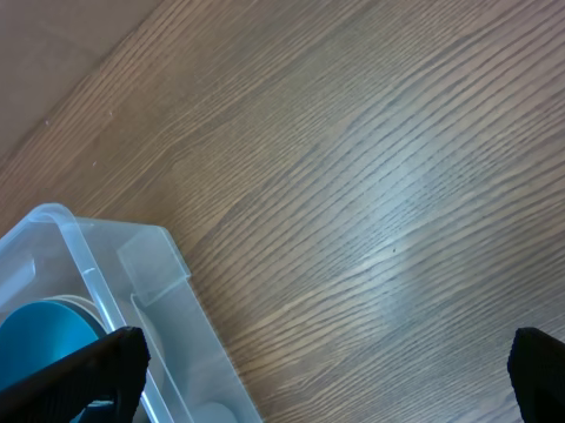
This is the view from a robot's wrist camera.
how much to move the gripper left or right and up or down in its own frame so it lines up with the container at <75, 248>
20 cm left; 8 cm down

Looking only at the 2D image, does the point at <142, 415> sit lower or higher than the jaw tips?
Lower

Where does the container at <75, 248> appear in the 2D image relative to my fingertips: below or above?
Above

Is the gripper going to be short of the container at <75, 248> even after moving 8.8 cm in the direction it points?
Yes

